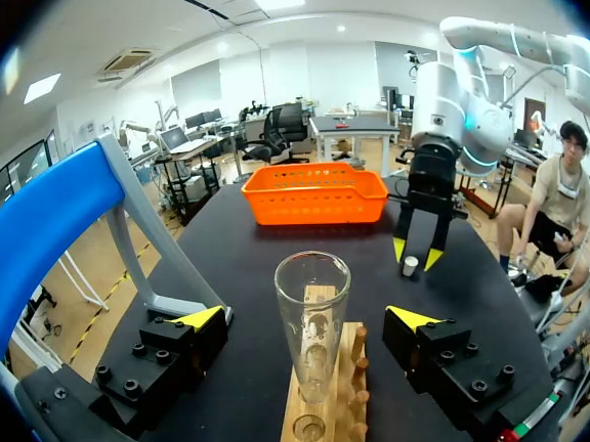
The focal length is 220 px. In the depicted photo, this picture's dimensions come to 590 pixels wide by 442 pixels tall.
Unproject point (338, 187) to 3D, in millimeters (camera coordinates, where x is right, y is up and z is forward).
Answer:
(79, 61, 387)

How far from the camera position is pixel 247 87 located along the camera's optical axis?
14.629 ft

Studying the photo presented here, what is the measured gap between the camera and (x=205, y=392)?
0.589 ft

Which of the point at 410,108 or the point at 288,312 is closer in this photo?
the point at 288,312

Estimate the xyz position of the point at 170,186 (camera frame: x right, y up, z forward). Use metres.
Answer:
(-1.224, 0.348, 1.874)

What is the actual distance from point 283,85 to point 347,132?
370.3 centimetres

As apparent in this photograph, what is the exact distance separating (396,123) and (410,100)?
0.940 meters

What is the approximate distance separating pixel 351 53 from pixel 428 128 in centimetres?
515.1

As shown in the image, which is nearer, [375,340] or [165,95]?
[375,340]

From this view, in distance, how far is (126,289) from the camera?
53.26 inches

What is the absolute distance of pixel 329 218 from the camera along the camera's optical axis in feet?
1.437

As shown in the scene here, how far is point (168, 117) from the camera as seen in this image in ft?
8.553

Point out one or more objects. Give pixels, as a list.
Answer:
- test tube (310,303)

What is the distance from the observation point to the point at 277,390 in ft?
0.605

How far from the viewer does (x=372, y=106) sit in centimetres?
437.7

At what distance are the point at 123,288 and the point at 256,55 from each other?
5.226m

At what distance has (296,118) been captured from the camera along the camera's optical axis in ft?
9.621

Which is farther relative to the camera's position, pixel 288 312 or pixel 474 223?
pixel 474 223
